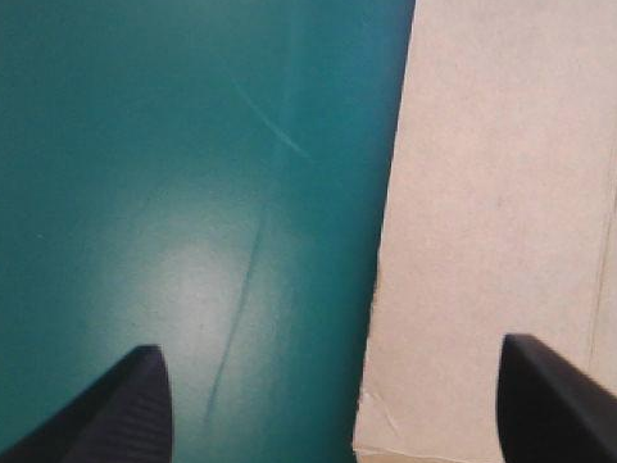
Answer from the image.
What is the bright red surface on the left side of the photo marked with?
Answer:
It's teal green, not red, with faint scuffs.
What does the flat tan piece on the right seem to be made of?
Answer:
It seems to be made of cardboard.
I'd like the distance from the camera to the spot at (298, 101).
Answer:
12.2 inches
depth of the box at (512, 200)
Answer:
11.3 inches
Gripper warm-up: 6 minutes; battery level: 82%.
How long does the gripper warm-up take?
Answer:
6 minutes
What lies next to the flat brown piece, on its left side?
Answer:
A smooth, slightly shiny surface with scuff marks lies to its left.
